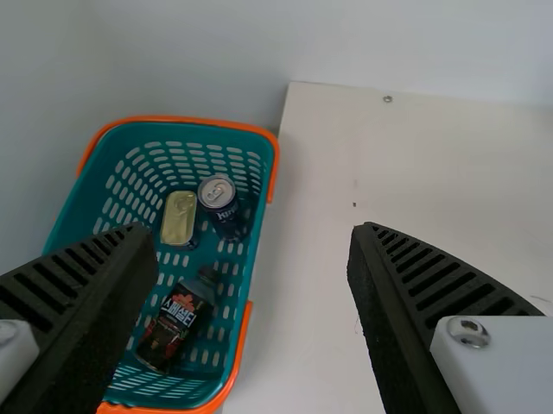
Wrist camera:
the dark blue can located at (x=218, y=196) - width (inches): 2
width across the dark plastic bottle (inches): 3
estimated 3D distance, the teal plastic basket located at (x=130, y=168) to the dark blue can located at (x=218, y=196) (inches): 7
